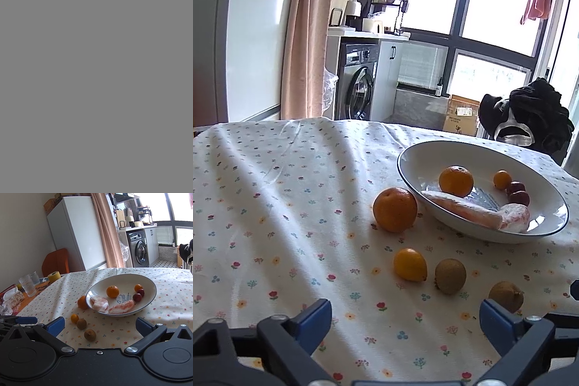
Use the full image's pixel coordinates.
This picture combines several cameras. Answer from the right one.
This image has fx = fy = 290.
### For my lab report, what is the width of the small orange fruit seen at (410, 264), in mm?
It measures about 27mm.

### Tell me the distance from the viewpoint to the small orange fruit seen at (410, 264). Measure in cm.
The camera is 22cm from the small orange fruit seen at (410, 264).

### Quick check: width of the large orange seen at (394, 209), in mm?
The large orange seen at (394, 209): about 40mm.

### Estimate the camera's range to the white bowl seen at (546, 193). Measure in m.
Maybe 0.34m.

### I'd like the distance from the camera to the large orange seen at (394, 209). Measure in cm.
I'd estimate 26cm.

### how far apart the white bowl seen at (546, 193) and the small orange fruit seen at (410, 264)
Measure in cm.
Somewhere around 23cm.

